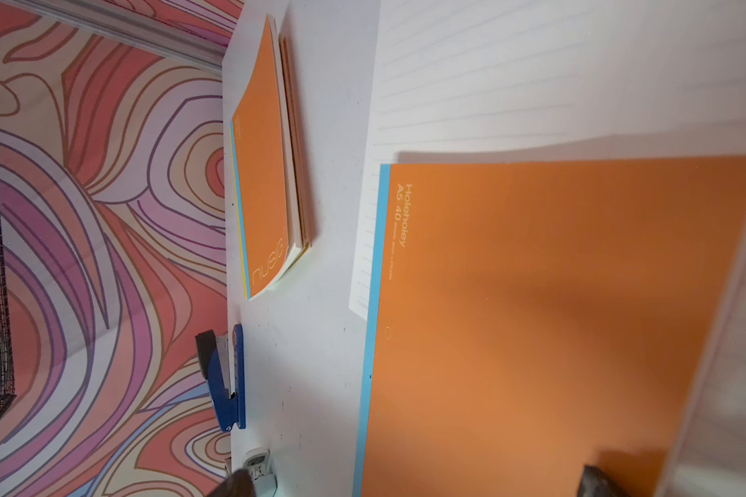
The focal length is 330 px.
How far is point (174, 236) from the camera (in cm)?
61.0
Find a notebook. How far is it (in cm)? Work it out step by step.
Location: (273, 242)
Opposite edges: (257, 54), (276, 281)
Size in the image = √((276 − 257)² + (281 − 54)²) = 228 px
Physical size ≈ 22.8 cm
Depth = focal length × physical size ÷ size in the image = 330 × 22.8 ÷ 228 = 33.0 cm
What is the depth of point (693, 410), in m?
0.087
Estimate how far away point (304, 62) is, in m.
0.299
